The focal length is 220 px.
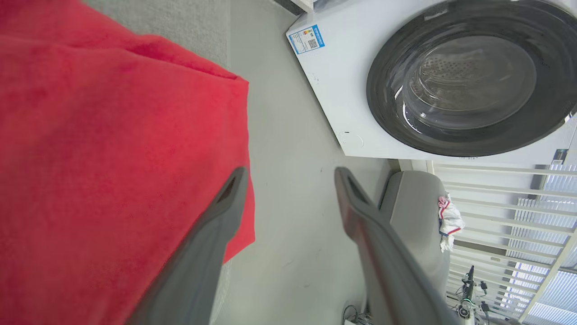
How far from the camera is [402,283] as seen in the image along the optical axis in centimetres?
5.8

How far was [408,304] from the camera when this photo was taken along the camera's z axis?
0.05 metres

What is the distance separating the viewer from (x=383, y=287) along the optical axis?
2.35 inches

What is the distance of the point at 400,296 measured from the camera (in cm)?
5.6

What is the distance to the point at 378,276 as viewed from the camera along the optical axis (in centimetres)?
6.3

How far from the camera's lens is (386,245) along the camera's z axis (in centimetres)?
6.9
